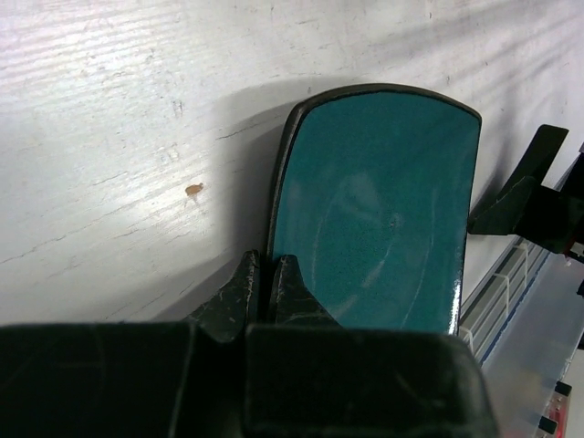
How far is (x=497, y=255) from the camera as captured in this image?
1.235 feet

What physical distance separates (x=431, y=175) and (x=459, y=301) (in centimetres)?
10.3

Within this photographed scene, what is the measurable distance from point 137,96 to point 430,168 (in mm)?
169

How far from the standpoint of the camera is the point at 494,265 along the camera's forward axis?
384mm

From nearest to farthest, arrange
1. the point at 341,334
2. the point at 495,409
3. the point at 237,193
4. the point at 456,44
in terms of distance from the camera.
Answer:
the point at 341,334, the point at 237,193, the point at 456,44, the point at 495,409

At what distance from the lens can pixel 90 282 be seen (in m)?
0.114

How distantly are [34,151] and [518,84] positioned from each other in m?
0.390

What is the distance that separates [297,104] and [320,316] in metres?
0.097

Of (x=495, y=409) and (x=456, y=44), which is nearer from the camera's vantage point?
(x=456, y=44)

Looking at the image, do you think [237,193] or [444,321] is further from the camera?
[444,321]

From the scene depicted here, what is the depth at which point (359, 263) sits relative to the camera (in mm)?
195

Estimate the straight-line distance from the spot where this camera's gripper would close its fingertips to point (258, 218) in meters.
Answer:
0.020

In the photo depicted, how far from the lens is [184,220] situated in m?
0.132

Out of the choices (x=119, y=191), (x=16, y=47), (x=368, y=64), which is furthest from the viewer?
(x=368, y=64)

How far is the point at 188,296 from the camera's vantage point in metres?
0.139

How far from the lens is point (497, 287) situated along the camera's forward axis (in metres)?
0.408

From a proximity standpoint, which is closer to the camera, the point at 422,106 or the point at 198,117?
the point at 198,117

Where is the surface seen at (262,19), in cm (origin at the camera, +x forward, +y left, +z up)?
(13.9, 0.9, 7.9)

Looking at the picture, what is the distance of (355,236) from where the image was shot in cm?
18.8

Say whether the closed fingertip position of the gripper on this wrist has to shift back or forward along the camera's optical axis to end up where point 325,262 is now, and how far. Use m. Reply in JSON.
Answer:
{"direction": "forward", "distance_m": 0.028}

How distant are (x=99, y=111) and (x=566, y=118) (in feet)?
1.870

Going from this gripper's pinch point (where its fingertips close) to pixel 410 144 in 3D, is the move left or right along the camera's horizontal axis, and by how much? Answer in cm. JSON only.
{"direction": "right", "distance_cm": 7.5}

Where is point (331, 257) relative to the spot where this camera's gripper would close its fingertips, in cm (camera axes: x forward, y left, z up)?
(3.0, -2.9, -0.1)

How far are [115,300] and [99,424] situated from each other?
101 mm

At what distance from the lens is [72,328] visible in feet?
0.113

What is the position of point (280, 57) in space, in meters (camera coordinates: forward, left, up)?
(0.148, 0.002, 0.069)

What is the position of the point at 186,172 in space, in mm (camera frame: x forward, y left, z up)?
(129, 36, 18)
